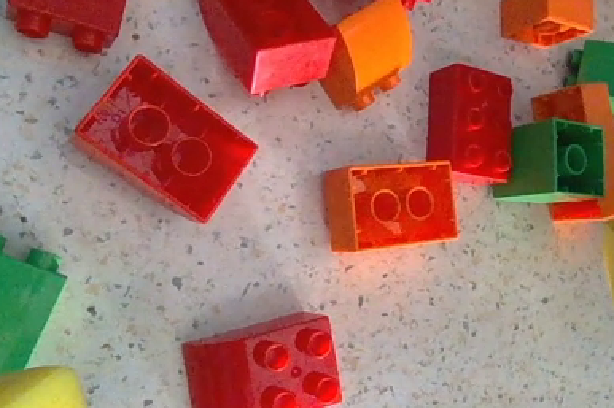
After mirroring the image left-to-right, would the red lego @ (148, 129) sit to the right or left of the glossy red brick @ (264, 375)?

Right.

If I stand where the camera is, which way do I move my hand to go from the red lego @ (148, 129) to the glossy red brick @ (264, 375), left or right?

Right.

